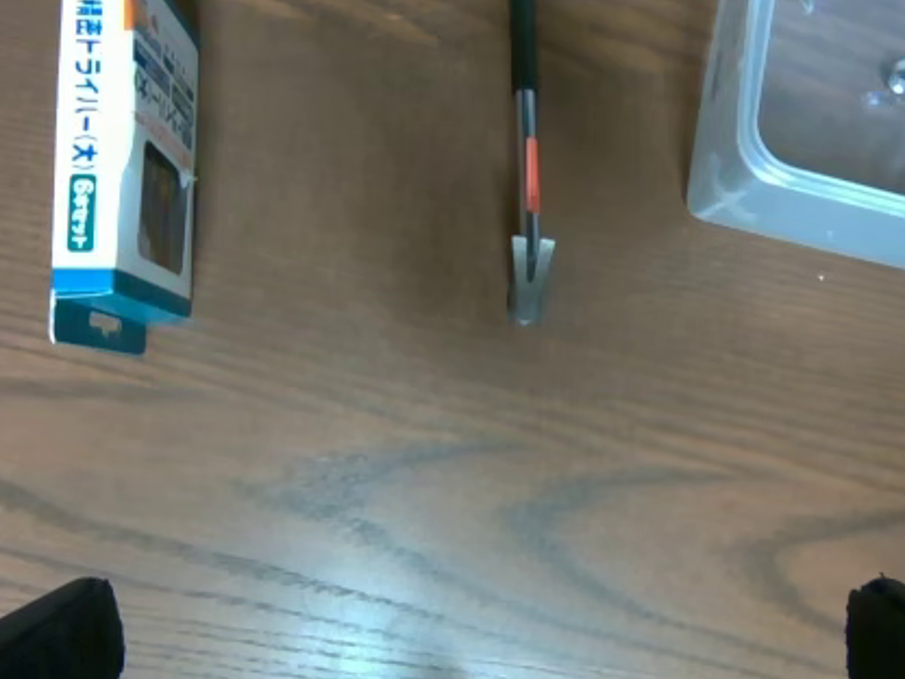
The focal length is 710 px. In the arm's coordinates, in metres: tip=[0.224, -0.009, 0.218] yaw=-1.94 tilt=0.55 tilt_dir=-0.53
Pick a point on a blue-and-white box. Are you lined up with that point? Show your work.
Blue-and-white box: pixel (127, 66)
Going straight down, the gripper lands at: (460, 479)
Error right in the picture: about -0.123 m
Error up in the picture: about 0.152 m
Picture right, in the arm's axes = (cos(yaw), sin(yaw)) = (cos(-1.94), sin(-1.94)) = (-0.361, -0.933)
Picture up, in the arm's axes = (-sin(yaw), cos(yaw)) = (0.933, -0.361)
Move = error right * picture right + error up * picture up = -0.123 * (-0.361, -0.933) + 0.152 * (0.933, -0.361) = (0.186, 0.060) m
Goal = tip + move = (0.224, -0.009) + (0.186, 0.060) = (0.410, 0.051) m
Distance to move = sqrt(0.186^2 + 0.060^2) = 0.195 m
Lined up (within 0.02 m)? 0.195 >= 0.02, so no
